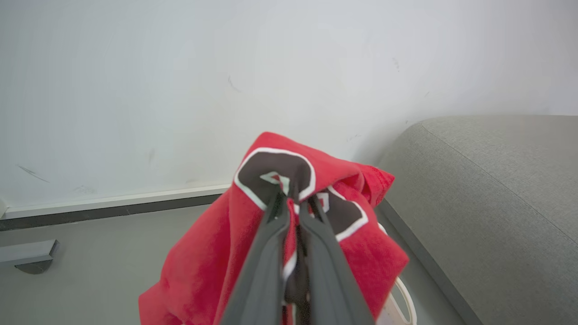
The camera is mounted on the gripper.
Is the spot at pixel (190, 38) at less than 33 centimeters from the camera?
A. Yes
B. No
B
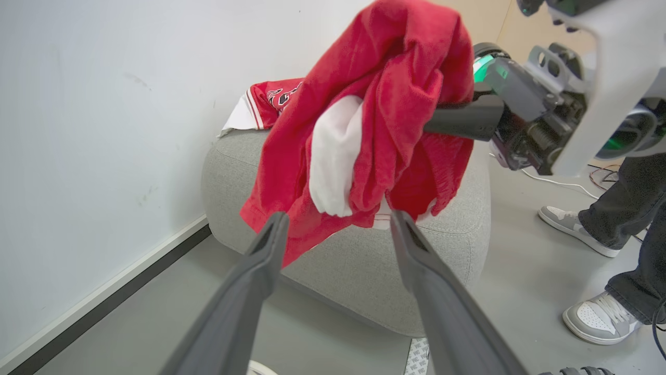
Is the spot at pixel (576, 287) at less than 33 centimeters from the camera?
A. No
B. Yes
A
